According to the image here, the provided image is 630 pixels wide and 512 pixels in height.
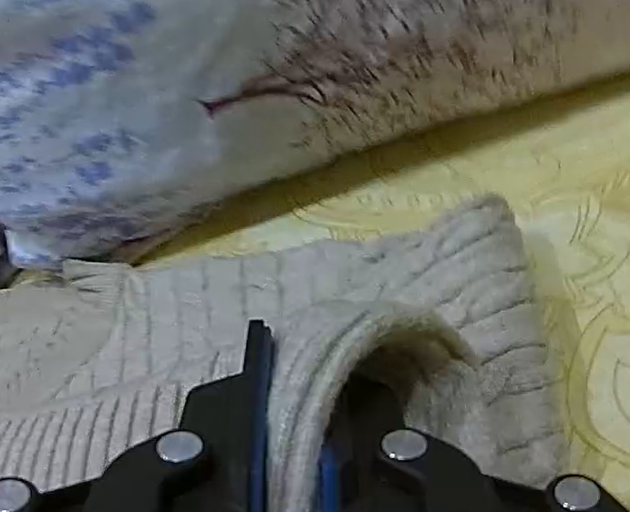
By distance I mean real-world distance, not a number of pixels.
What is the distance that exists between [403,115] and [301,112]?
0.127ft

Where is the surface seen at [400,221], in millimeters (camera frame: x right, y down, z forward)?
(31, -12, 203)

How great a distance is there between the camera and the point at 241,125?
0.20m

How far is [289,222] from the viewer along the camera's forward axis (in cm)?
22.8

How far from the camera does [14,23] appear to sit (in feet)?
0.59

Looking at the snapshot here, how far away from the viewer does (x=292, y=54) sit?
0.18 meters

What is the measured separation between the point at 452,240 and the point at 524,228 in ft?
0.13

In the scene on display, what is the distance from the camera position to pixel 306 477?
0.268ft

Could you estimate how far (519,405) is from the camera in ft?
0.39

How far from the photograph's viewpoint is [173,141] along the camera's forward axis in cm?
20.4

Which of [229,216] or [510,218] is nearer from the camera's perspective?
[510,218]

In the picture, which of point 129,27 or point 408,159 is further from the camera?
point 408,159

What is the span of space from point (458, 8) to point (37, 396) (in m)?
0.22

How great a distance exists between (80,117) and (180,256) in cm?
7.5

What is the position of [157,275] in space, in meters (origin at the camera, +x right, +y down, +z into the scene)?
(-0.065, 0.009, 0.227)

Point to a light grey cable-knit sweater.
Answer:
(77, 371)

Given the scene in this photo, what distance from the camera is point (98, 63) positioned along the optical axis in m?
0.19

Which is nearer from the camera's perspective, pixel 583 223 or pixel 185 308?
pixel 583 223
